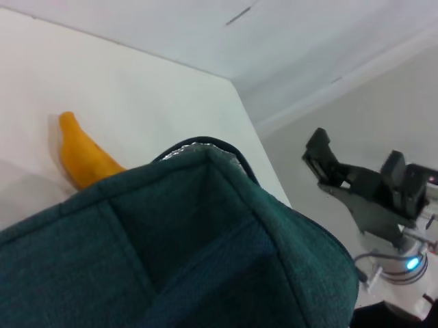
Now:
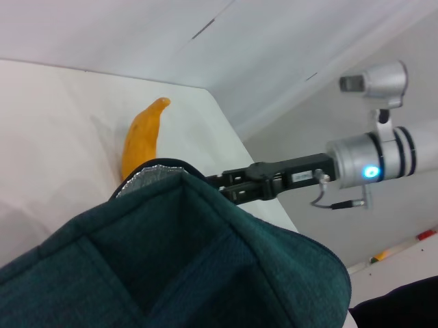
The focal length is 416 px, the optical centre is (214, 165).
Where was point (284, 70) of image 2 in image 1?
[310, 70]
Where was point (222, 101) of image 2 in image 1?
[244, 94]
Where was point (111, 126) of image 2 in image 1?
[136, 102]
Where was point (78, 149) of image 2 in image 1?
[102, 120]
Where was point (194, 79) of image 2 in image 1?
[221, 68]
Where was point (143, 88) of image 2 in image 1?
[170, 70]
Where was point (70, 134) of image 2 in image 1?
[96, 104]
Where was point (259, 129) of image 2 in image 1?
[276, 129]
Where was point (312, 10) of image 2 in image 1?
[348, 11]
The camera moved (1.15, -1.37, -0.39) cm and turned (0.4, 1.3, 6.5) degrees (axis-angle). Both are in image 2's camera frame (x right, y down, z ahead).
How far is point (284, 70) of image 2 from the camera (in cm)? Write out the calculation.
Match in image 1: (310, 70)
Lens distortion: small
Corrected for the turn = (310, 70) rotated by (-0.4, -1.3, -6.5) degrees = (289, 64)
Shift in y = 64 − 70 = -6 px, too small to triangulate
Estimated depth ≈ 108.4 cm
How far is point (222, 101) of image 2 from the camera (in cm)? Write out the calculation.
Match in image 1: (244, 94)
Lens distortion: small
Corrected for the turn = (244, 94) rotated by (-0.4, -1.3, -6.5) degrees = (226, 95)
Shift in y = 95 − 101 = -6 px, too small to triangulate
Estimated depth ≈ 103.6 cm
